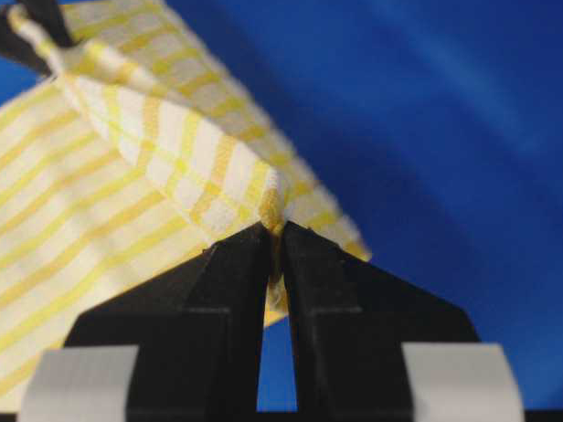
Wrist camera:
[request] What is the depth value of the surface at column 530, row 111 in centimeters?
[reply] 22.4
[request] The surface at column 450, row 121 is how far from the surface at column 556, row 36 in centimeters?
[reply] 5.4
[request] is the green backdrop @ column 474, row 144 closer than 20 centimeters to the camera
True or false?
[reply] not visible
